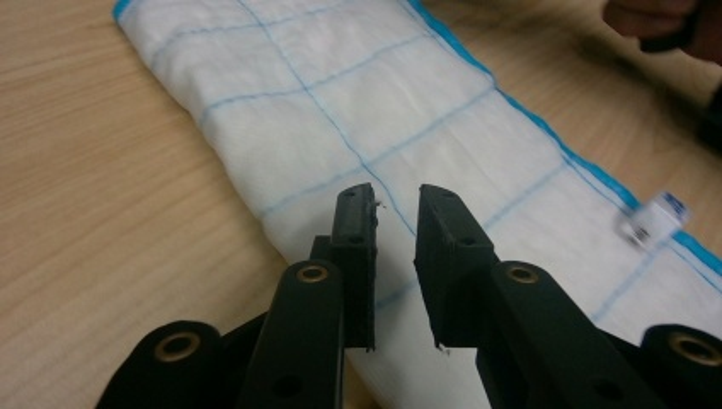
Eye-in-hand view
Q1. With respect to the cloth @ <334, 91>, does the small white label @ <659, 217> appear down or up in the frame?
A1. Down.

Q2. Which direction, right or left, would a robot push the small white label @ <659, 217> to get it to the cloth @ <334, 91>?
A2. Left.

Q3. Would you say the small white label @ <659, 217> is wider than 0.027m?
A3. No.

